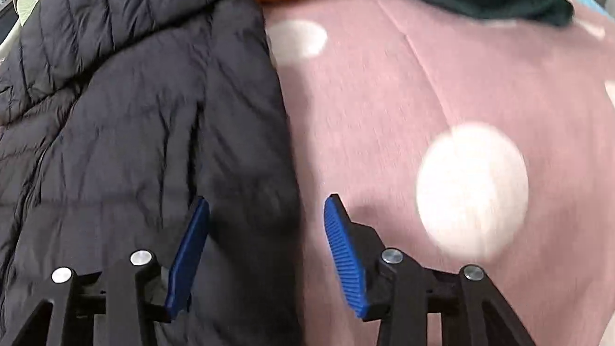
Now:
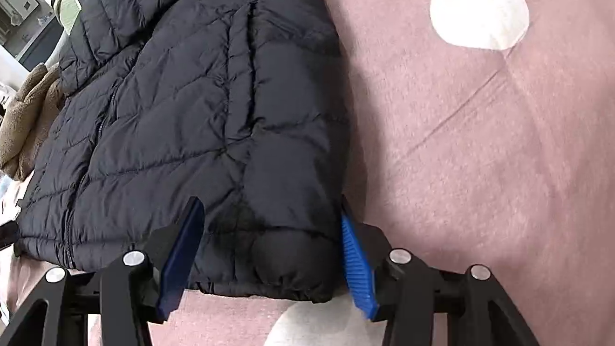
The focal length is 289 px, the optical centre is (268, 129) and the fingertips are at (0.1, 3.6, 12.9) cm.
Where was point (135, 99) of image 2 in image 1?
[60, 183]
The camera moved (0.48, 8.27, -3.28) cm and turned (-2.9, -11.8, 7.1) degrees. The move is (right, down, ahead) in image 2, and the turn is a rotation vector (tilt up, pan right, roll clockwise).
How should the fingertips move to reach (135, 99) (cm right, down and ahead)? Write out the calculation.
Match in image 1: (60, 183)
Lens distortion: too large to triangulate
Depth by eye: about 25.5 cm
Right of the camera: about -12.7 cm
Down from the camera: about -2.9 cm
From the fingertips = (right, down, depth) - fingertips = (-12.7, -2.9, 25.5) - (0.1, 3.6, 12.9) = (-12.8, -6.5, 12.6) cm
Between the fingers? no
